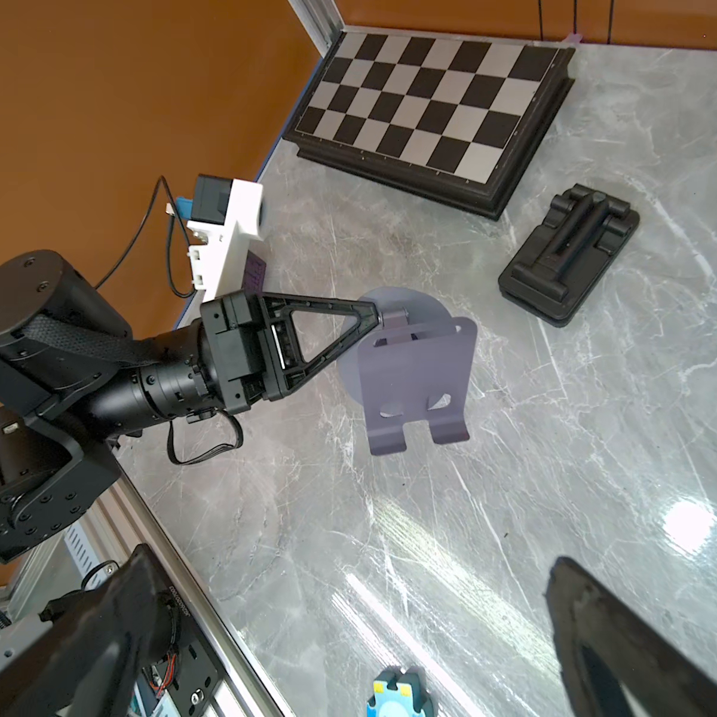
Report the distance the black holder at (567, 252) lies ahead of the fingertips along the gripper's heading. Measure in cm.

28.7 cm

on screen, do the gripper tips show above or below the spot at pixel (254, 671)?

Above

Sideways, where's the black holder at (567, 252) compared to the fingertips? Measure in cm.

Right: 18.6 cm

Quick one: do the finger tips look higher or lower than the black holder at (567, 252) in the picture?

Lower

